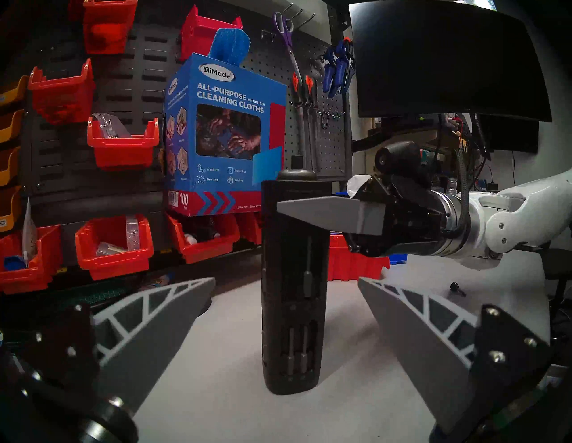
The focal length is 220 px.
Give the depth of the spot at (345, 328) relative to the camera. [mm]
Answer: 288
What's the z-distance of the spot at (283, 73) from the camera in mm?
Answer: 624
Based on this photo, what's the distance between the spot at (199, 180) and the spot at (265, 197) in mm?
Answer: 185
Can you tell how far the spot at (265, 197) is from the camera in mm?
Answer: 168
